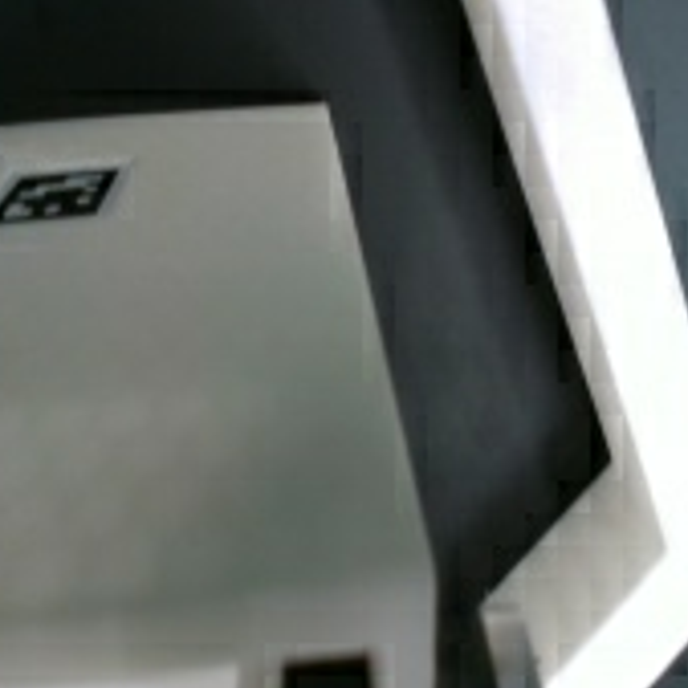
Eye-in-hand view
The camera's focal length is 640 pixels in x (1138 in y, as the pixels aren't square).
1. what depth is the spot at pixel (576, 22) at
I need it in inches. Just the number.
5.6
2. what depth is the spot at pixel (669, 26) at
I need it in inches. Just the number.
6.9
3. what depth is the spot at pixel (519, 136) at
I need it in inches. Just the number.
6.4
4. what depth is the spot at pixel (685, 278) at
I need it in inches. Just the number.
7.6
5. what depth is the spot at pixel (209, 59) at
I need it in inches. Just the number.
6.4
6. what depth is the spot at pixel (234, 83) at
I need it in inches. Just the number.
6.5
